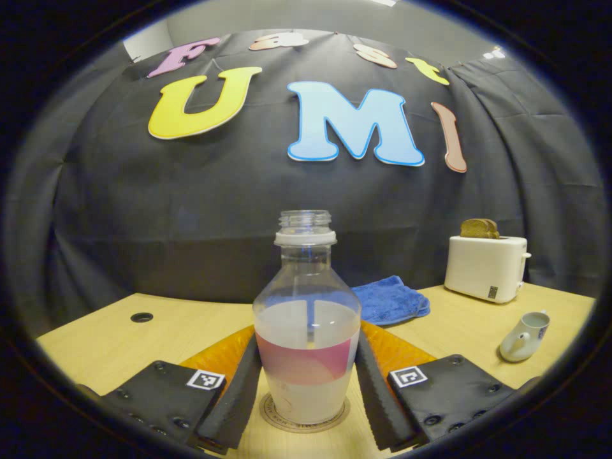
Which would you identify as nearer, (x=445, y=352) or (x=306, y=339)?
(x=306, y=339)

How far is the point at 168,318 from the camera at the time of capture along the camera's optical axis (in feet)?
1.161

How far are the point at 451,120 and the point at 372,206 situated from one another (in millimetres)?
607

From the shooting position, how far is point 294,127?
18.16 inches

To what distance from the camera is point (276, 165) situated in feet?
1.504

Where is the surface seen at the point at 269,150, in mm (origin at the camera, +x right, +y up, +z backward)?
(-88, 220, -456)

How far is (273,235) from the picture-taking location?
1.526 feet

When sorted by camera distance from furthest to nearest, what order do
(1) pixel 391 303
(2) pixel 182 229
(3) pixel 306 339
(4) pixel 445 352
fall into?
(2) pixel 182 229 > (1) pixel 391 303 > (4) pixel 445 352 > (3) pixel 306 339

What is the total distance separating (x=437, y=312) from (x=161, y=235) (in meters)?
0.709

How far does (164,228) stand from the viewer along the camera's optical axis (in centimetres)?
43.1

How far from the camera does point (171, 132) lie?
42.2cm

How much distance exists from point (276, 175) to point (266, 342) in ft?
1.393

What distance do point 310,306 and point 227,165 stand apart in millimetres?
456

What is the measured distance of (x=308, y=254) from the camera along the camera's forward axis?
10.6 centimetres

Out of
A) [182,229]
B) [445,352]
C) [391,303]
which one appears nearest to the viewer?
[445,352]

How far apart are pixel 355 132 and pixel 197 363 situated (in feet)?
1.881

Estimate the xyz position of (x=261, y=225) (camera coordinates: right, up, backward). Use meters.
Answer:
(-0.102, 0.011, -0.461)

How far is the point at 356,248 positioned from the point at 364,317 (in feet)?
0.641

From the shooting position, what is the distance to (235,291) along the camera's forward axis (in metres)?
0.474

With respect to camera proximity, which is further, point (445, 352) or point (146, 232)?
point (146, 232)

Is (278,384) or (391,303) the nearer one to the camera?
(278,384)

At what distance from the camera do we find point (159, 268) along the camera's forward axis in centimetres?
44.3

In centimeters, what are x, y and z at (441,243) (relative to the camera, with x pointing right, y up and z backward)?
(41.6, -4.8, -52.5)
